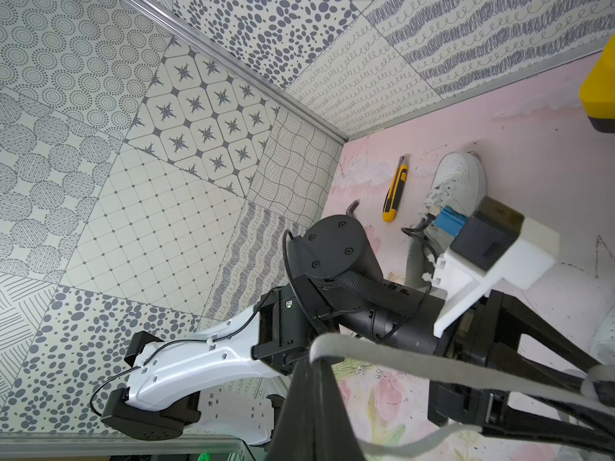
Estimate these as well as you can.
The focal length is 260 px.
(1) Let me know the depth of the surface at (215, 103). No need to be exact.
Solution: Roughly 30 in.
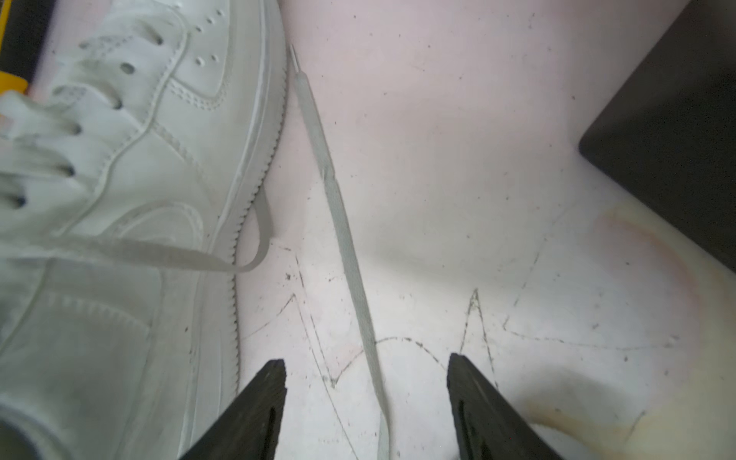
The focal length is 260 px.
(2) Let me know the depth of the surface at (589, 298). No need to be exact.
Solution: Roughly 6 in.
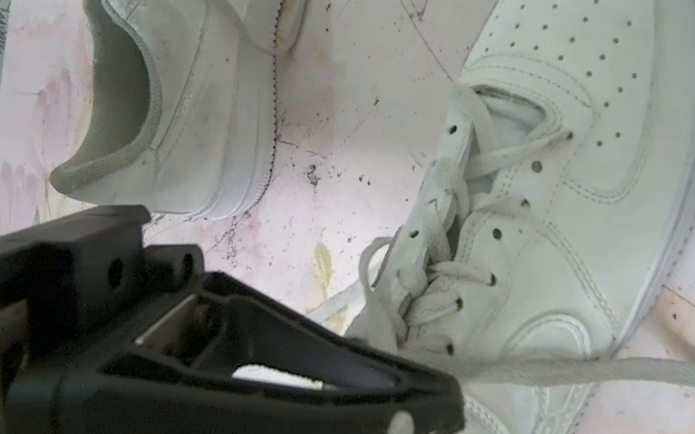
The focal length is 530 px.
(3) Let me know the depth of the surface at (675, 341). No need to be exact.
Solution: Roughly 8 in.
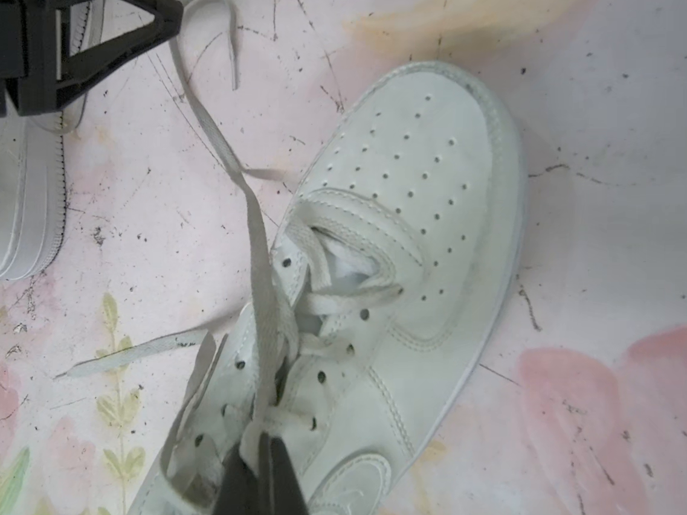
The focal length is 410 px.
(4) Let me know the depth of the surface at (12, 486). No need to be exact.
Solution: Roughly 11 in.
